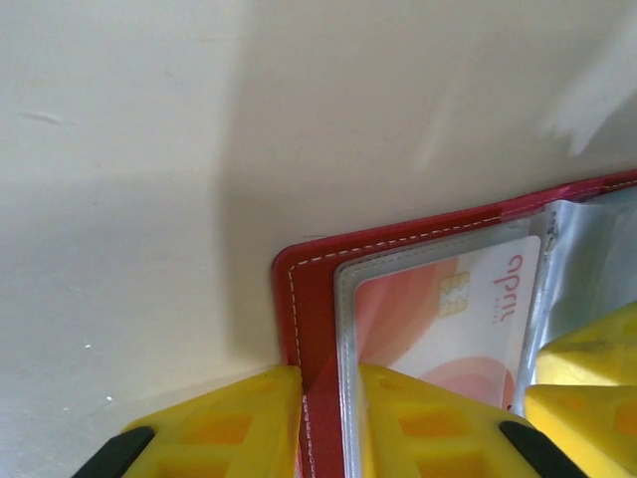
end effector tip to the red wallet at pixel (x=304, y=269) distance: 3.1cm.
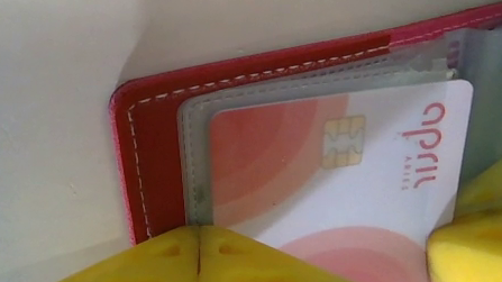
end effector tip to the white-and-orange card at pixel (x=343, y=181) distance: 3.3cm.
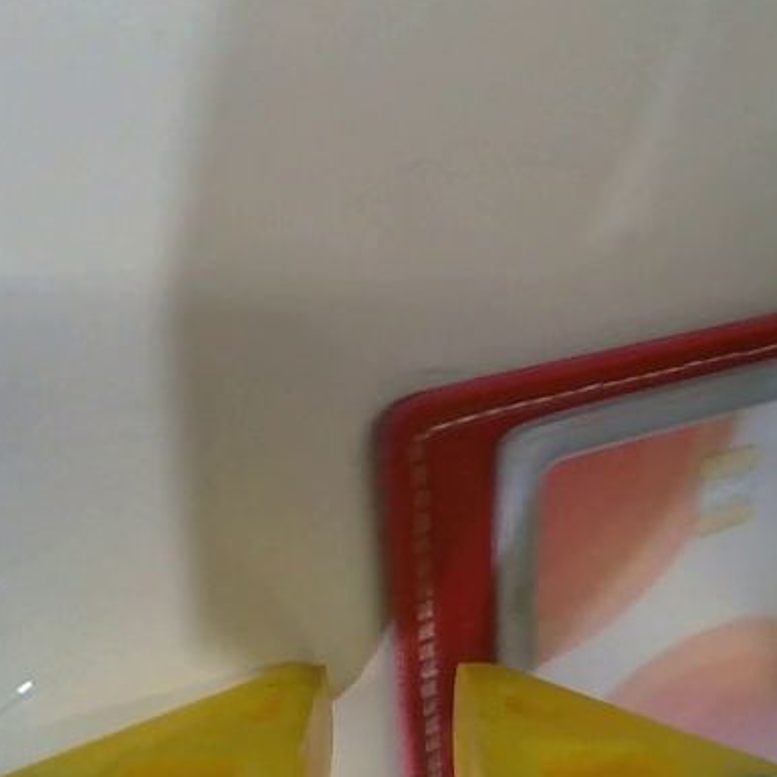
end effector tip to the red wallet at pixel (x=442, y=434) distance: 3.5cm.
